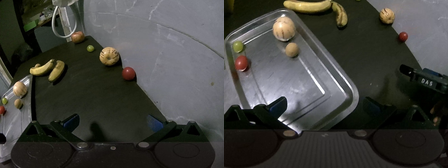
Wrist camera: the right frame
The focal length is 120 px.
how far between the small brown fruit near (292,49) and the striped melon near (284,29)
A) 4.7 centimeters
B) 3.3 centimeters
C) 6.9 centimeters
D) 2.3 centimeters
Answer: A
Please tell me the depth of the red tomato near (241,63) as seen from the camera.
A) 41.8 centimeters
B) 20.0 centimeters
C) 9.5 centimeters
Answer: B
Tell me how far into the scene the small brown fruit near (292,49) sits, measured from the camera.
A) 14.0 centimeters
B) 22.8 centimeters
Answer: B
Planning a pinch grasp on the small brown fruit near (292,49): how wide is it?
A) 2.9 centimeters
B) 9.3 centimeters
C) 4.3 centimeters
D) 6.3 centimeters
Answer: A
